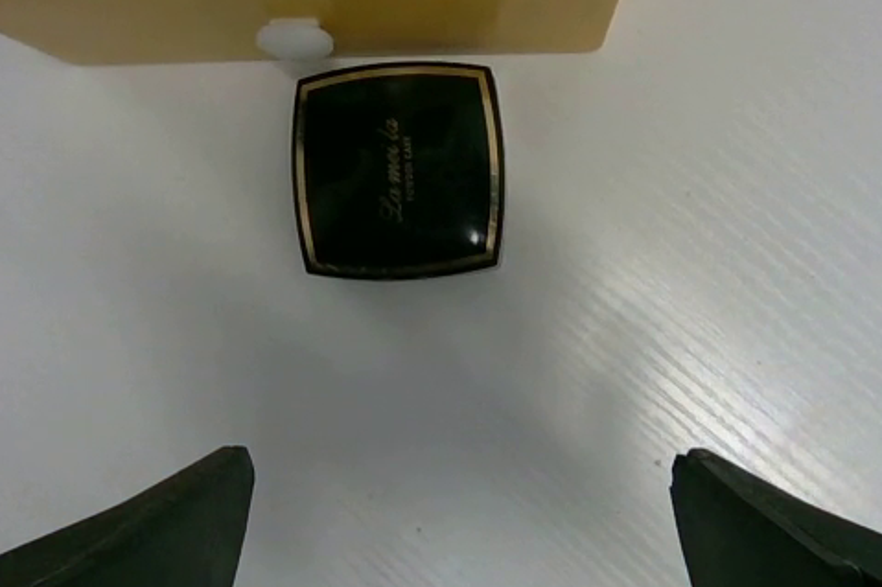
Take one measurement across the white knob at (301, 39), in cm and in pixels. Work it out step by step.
Real size: about 2.2 cm
Opposite edges: (256, 39), (332, 39)
Size in pixels = 332 - 256 = 76 px
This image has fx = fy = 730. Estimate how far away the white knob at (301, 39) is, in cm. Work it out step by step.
Distance = focal length * real size / size in pixels = 730 * 2.2 / 76 = 21.1 cm
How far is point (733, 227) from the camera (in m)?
0.23
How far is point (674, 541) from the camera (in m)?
0.24
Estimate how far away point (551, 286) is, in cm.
24.0
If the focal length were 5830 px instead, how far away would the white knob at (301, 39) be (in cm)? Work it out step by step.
Distance = focal length * real size / size in pixels = 5830 * 2.2 / 76 = 168.8 cm
